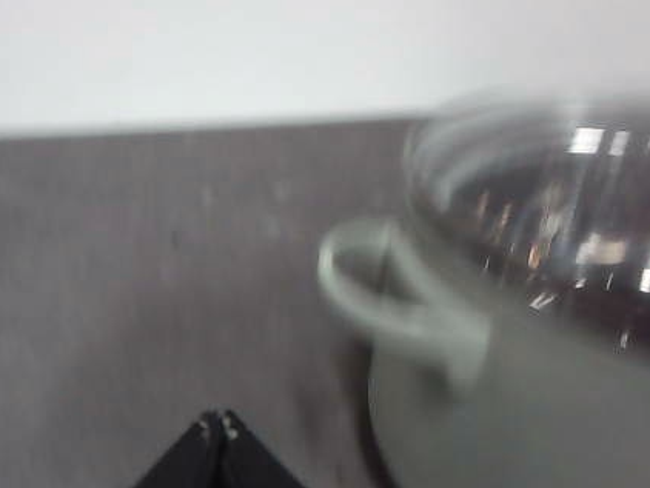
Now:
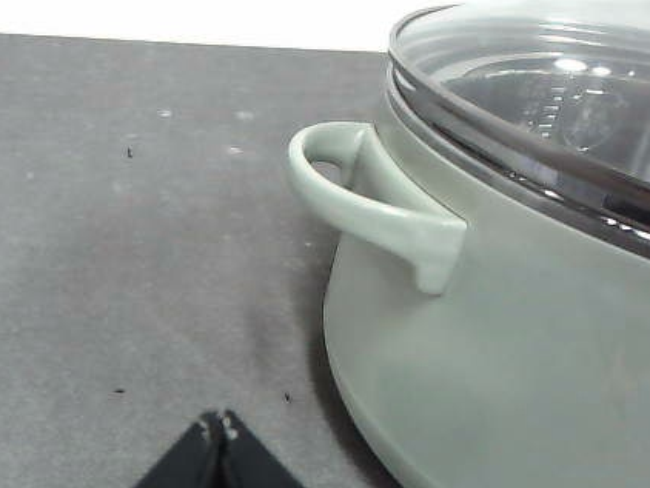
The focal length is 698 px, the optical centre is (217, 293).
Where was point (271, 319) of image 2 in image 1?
[319, 393]
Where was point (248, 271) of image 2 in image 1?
[294, 346]
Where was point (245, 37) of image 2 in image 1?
[278, 119]
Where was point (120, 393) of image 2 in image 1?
hidden
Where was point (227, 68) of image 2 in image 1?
[262, 150]
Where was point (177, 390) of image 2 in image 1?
hidden
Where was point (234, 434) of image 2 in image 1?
on the gripper
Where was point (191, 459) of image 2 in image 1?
on the gripper
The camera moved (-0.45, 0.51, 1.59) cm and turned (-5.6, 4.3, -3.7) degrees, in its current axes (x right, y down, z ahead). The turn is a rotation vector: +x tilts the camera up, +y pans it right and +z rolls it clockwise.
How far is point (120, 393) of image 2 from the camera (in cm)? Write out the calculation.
In image 1: hidden, so can't triangulate
Depth ≈ 30.4 cm
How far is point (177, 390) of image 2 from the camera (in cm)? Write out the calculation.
In image 1: hidden, so can't triangulate
Depth ≈ 30.8 cm
